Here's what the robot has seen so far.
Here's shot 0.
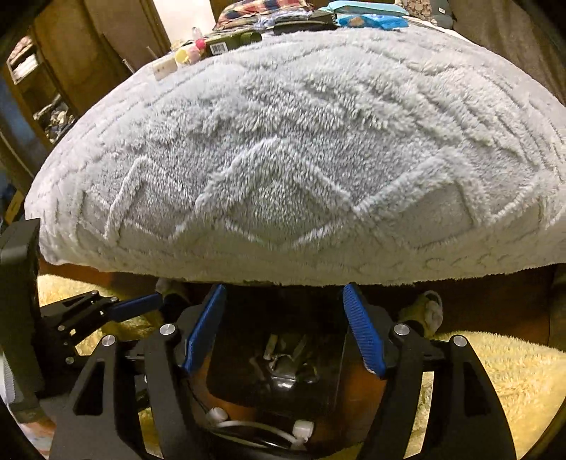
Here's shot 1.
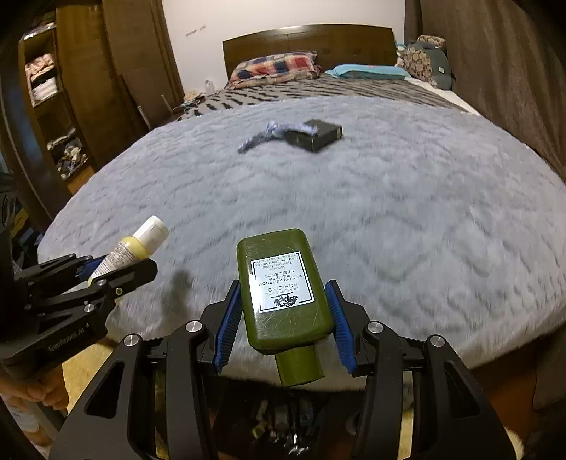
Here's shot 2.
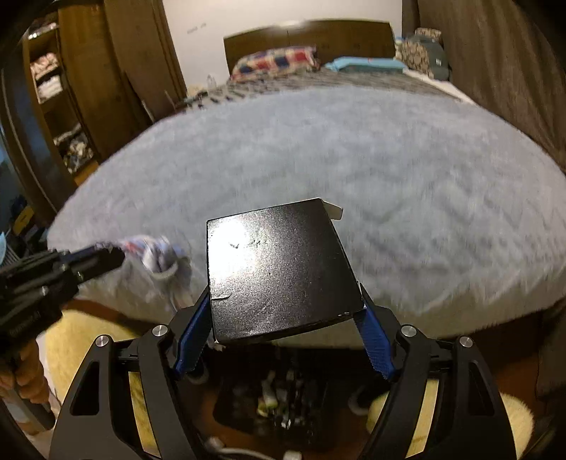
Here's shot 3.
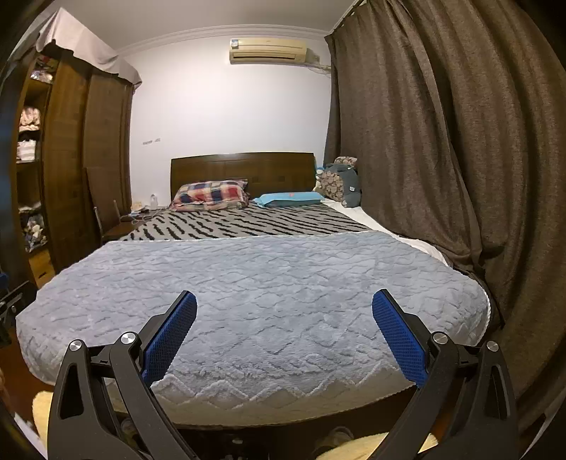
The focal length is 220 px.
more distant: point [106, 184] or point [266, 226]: point [106, 184]
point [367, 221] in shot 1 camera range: 18.8 centimetres
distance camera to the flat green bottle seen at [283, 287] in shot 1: 10.1 centimetres
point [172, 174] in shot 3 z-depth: 197.4 centimetres
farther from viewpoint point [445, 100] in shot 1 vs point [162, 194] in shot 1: point [445, 100] in shot 1
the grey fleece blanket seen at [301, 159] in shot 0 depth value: 10.6 centimetres
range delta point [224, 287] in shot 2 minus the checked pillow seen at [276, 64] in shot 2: -113.4 centimetres
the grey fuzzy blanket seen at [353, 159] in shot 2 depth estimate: 23.8 centimetres
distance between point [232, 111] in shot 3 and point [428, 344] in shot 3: 237.8 centimetres
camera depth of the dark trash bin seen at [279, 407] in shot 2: 42.4 centimetres
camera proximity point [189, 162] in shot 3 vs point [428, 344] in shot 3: point [428, 344] in shot 3
